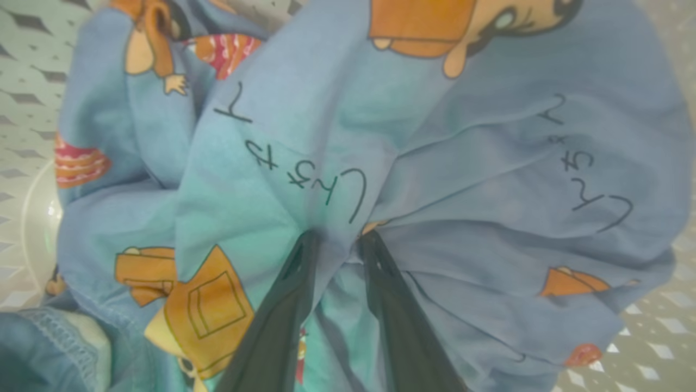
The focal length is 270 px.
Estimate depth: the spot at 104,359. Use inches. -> 3.5in from the camera.
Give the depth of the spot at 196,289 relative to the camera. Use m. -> Approximately 0.087m.
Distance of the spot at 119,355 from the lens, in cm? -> 9.3cm, roughly.
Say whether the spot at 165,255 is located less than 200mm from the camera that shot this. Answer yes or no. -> Yes.
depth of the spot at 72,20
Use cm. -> 7.9cm, roughly.
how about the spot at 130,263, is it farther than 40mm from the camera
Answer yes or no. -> Yes.
